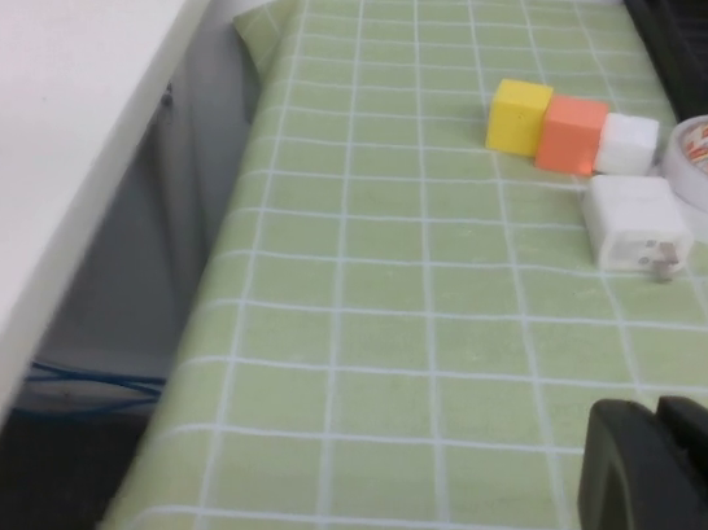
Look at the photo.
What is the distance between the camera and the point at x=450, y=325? I'd estimate 15.8 inches.
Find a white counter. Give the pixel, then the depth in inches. x=44, y=134, 19.2 inches
